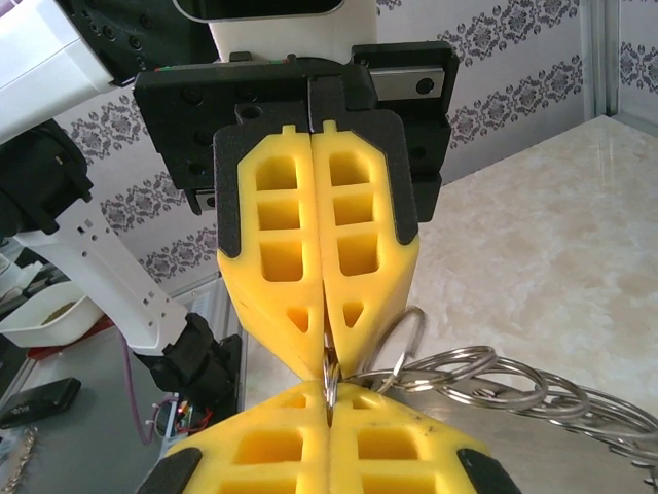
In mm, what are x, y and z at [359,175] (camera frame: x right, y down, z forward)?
(8, -21, 111)

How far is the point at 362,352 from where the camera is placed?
3.87 inches

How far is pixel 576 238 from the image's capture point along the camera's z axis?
53.3 cm

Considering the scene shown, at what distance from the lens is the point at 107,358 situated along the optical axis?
0.775m

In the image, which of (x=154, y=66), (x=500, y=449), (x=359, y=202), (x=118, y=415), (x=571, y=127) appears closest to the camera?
(x=359, y=202)

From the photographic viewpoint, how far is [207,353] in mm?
539

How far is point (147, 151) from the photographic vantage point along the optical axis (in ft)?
2.283

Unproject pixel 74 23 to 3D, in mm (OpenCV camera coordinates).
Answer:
(-129, -116, 203)

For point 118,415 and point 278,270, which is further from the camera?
point 118,415

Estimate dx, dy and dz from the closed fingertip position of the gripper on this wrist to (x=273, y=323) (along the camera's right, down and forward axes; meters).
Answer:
(-0.013, -0.019, 0.000)

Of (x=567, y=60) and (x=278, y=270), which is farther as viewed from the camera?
(x=567, y=60)

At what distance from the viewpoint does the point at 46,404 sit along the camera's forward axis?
686 mm

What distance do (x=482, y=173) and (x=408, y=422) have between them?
0.726 metres

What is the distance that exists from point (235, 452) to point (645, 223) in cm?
60.6

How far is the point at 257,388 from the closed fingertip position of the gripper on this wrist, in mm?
508

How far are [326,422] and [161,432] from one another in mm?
608

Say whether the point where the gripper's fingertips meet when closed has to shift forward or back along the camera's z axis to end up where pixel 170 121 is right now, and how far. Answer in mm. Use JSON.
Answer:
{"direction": "forward", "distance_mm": 31}

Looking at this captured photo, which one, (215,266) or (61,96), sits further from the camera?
(215,266)

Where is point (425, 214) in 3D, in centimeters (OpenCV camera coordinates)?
(3.9, -1.5, 16.7)

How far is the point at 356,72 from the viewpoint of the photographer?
0.397 ft

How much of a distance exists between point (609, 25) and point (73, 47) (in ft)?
2.548

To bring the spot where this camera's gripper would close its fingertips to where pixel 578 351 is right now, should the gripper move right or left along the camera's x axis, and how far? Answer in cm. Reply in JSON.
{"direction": "right", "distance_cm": 26.1}

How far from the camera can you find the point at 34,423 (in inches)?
27.89

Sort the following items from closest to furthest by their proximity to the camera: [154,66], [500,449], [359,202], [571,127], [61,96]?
1. [359,202]
2. [154,66]
3. [61,96]
4. [500,449]
5. [571,127]

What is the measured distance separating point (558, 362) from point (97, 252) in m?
0.491

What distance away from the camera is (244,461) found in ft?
0.223
